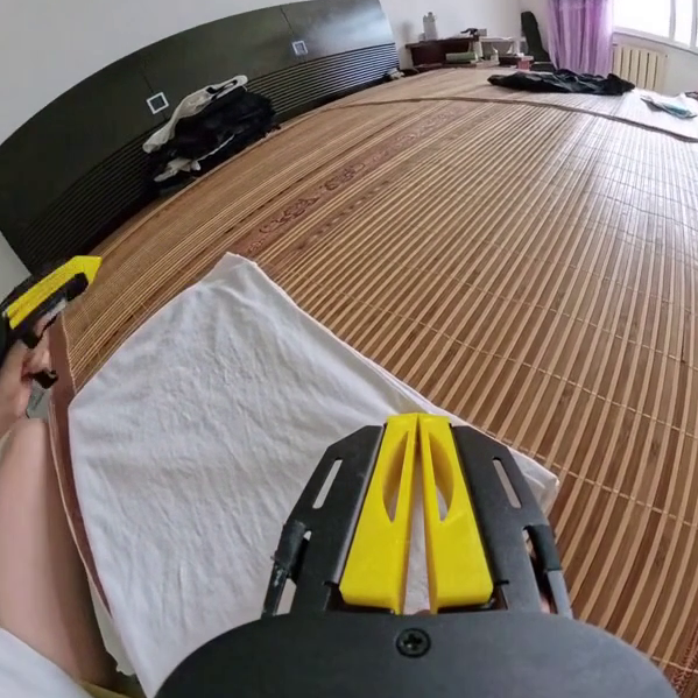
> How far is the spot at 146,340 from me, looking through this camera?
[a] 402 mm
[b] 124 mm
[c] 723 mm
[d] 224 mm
[a]
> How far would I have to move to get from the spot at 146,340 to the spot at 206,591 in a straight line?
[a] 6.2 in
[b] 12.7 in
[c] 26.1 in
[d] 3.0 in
[b]
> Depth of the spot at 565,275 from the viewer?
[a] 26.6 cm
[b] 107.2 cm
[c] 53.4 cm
[a]
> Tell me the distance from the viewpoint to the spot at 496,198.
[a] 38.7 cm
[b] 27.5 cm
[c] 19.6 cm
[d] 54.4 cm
[a]
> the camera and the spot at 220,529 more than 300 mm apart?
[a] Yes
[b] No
[b]
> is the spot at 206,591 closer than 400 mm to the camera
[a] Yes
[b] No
[a]
